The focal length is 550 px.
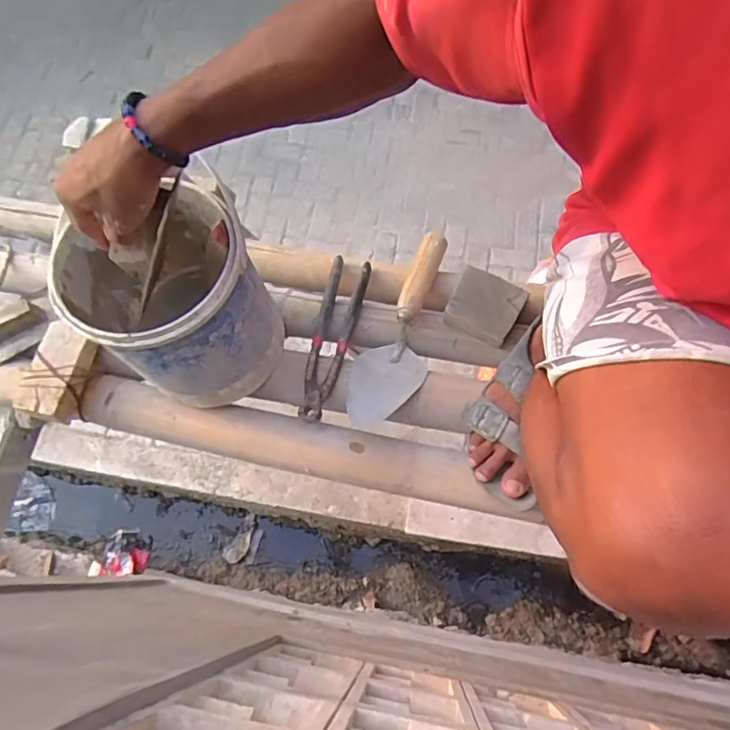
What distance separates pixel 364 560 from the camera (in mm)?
2139

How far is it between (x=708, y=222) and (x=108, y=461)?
2.095 metres

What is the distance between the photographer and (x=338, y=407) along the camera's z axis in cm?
68.5

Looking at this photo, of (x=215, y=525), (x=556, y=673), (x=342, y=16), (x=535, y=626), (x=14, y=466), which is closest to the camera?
(x=342, y=16)

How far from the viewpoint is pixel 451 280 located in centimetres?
69.1

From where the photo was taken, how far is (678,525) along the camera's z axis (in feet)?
0.738

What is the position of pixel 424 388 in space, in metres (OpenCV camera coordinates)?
(0.070, 0.029, 0.631)

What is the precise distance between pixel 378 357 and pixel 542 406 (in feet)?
1.081

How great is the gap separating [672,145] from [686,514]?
6.21 inches

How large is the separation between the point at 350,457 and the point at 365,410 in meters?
0.061

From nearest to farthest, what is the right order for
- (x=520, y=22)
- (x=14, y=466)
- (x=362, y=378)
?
(x=520, y=22), (x=362, y=378), (x=14, y=466)

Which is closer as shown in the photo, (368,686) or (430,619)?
(368,686)

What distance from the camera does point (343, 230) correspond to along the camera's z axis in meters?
2.294

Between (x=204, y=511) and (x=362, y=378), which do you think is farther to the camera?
(x=204, y=511)

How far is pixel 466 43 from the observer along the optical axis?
0.326 metres

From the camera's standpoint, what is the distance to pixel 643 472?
0.241 metres

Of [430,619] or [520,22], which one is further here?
[430,619]

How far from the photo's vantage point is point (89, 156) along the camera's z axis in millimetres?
435

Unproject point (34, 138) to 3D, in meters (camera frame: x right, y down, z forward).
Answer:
(-1.342, -0.917, 2.378)

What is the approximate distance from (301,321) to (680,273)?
494 mm

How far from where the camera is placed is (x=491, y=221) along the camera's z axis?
2.239m

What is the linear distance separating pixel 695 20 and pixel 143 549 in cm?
189.4

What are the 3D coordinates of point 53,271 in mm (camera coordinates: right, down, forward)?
(-287, -85, 532)
